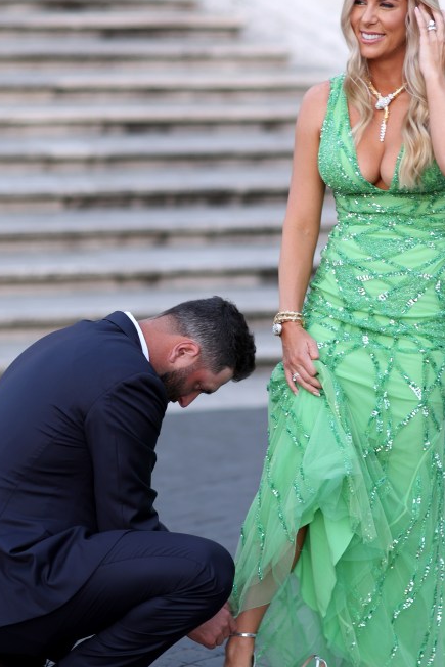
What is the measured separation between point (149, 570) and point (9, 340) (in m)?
10.1

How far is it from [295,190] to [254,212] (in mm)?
11715

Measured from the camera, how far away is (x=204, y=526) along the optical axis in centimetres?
1157

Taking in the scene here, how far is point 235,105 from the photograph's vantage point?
2169cm

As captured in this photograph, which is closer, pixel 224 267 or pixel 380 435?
pixel 380 435

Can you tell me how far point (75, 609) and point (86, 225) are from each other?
1169 cm

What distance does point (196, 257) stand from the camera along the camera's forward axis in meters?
18.6

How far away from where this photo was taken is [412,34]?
7524mm

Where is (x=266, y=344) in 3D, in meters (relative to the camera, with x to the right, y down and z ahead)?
(0.26, 0.06, 17.02)

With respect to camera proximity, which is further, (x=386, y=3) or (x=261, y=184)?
(x=261, y=184)

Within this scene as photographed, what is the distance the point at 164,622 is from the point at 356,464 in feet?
2.27

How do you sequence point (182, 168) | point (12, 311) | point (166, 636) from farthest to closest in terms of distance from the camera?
point (182, 168) → point (12, 311) → point (166, 636)

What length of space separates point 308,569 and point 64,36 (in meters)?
15.7

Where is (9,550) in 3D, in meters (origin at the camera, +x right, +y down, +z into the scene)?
(-0.51, 0.52, 7.02)

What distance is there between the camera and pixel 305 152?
25.9 ft

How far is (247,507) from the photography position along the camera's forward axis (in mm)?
12071

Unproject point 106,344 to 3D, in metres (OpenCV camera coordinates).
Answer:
(-0.28, 0.03, 7.18)

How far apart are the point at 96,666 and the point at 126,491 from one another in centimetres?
45

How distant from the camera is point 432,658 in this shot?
26.0 feet

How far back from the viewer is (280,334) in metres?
8.10

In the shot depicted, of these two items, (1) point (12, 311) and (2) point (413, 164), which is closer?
(2) point (413, 164)

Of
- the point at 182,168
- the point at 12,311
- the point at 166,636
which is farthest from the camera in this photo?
the point at 182,168

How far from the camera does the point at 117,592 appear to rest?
23.4 feet
